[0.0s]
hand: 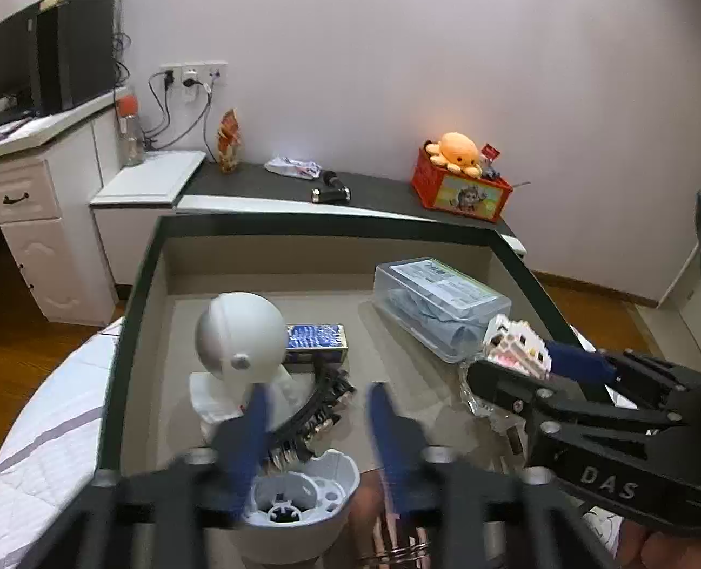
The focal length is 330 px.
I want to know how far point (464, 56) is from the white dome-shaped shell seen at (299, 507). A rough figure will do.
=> 1337 millimetres.
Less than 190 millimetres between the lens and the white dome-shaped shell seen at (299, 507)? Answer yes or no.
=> Yes.
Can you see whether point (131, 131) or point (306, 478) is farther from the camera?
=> Point (131, 131).
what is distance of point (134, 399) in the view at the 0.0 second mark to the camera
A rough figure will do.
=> 130 millimetres.
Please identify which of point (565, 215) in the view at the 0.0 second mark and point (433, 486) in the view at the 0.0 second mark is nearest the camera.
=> Point (433, 486) in the view at the 0.0 second mark.
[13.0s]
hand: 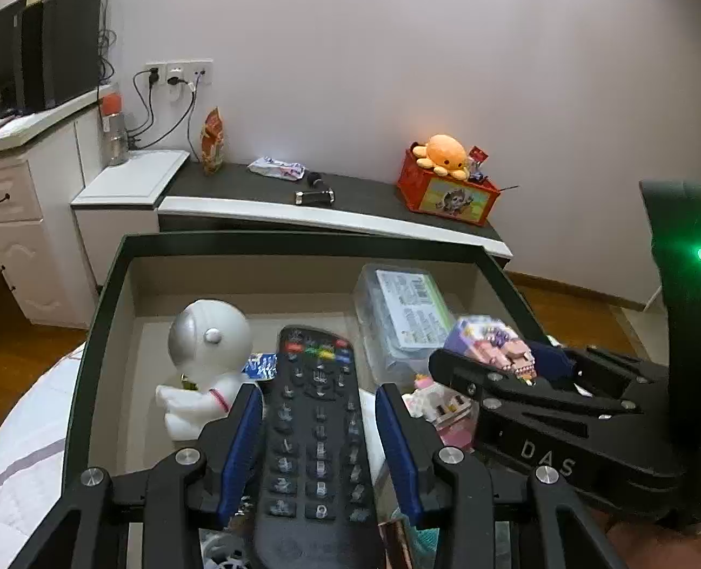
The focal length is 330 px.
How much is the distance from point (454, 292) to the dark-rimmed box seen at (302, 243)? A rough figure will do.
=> 146 millimetres.
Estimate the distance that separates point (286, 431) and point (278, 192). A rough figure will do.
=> 989 millimetres.
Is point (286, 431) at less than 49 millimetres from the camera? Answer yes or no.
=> No.
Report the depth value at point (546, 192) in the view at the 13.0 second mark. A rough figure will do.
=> 1385 millimetres.
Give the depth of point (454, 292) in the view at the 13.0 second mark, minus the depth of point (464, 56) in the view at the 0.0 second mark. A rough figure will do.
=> -671 millimetres.
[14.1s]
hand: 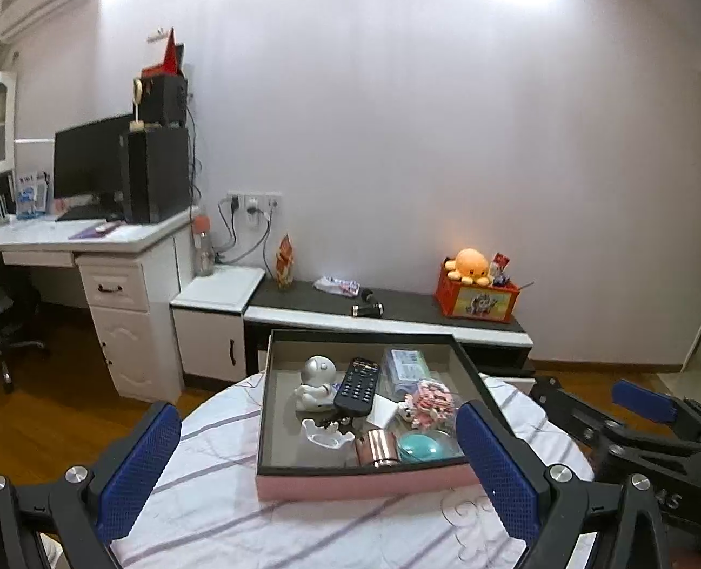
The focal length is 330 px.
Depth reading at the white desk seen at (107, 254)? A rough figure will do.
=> 898 millimetres.
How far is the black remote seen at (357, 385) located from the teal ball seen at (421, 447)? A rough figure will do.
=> 115 millimetres.
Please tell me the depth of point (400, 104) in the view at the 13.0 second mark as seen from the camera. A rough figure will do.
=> 1074 millimetres.
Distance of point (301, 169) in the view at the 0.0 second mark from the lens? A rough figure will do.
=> 1111 millimetres.
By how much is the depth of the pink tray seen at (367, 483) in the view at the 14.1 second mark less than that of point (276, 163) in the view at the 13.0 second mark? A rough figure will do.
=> 839 millimetres.
